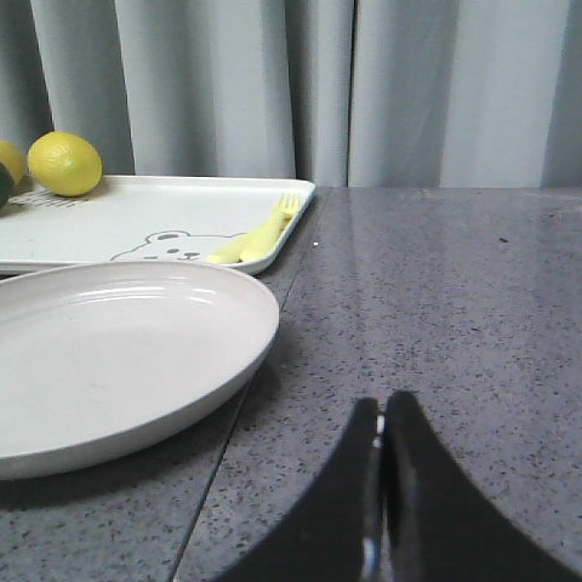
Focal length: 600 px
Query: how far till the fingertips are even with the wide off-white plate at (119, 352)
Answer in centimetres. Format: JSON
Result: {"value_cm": 19.8}
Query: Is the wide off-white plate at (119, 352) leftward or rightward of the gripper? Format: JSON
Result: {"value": "left"}
